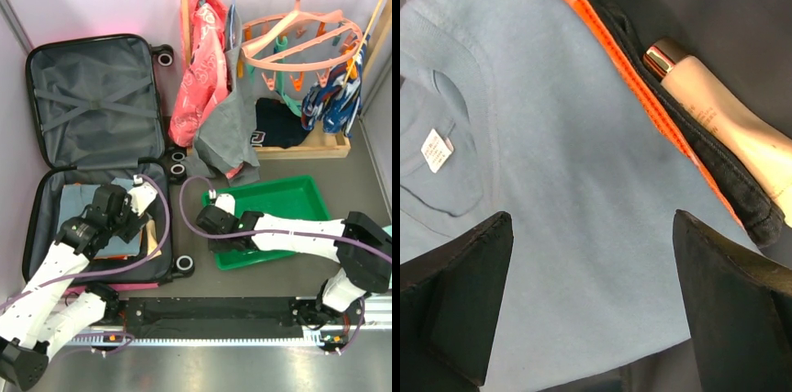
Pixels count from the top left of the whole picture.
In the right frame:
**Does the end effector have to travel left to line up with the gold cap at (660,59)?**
No

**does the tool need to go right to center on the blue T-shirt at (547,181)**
No

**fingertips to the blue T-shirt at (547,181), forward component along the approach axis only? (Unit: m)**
0.039 m

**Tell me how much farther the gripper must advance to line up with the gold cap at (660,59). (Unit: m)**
0.115 m

